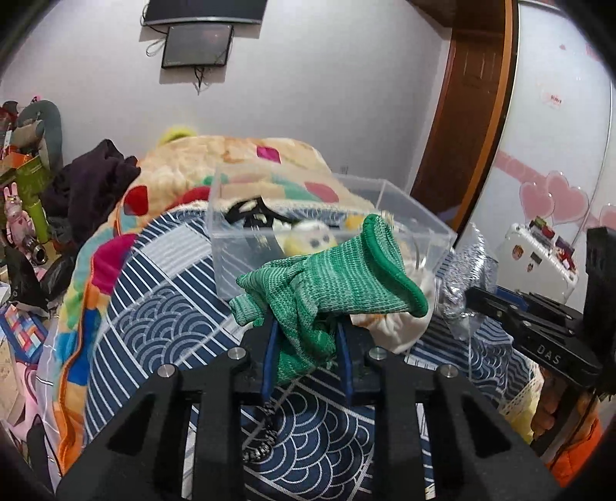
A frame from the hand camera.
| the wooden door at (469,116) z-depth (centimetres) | 145.9 |
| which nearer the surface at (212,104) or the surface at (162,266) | surface at (162,266) |
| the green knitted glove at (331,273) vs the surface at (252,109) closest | green knitted glove at (331,273) |
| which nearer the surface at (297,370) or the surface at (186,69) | surface at (297,370) |
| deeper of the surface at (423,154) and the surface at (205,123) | surface at (423,154) |
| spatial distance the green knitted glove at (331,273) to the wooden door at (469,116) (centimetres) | 226.3 |
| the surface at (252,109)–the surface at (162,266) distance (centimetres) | 146.5 |
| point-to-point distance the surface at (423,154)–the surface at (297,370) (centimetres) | 246.6 |
